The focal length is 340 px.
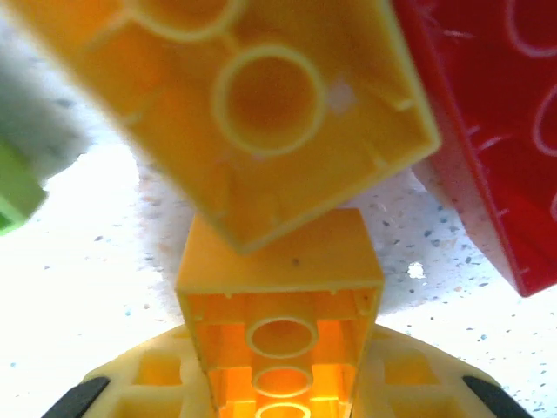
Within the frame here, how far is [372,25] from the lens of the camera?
0.037 meters

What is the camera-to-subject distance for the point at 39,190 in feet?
0.200

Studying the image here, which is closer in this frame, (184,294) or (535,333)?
(184,294)

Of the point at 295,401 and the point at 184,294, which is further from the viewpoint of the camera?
the point at 295,401

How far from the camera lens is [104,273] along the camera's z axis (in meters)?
0.080

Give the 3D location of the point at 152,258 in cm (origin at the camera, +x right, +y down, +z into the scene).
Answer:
(-2.9, 1.1, 7.9)

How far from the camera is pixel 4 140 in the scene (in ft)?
0.197

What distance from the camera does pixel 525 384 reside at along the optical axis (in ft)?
0.443

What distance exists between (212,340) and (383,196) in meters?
0.046

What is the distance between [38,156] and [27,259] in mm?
28

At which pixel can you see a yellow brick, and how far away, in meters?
(278, 279), 0.052 meters

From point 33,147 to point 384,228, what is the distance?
0.074 meters

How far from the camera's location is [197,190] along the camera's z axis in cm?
4.4

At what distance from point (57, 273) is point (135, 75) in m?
0.061

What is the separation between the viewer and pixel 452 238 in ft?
0.277

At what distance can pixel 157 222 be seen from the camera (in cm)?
7.3

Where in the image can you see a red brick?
(496, 131)

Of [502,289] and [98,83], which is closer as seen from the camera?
[98,83]

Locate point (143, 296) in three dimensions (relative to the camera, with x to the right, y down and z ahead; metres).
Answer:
(-0.035, 0.021, 0.086)
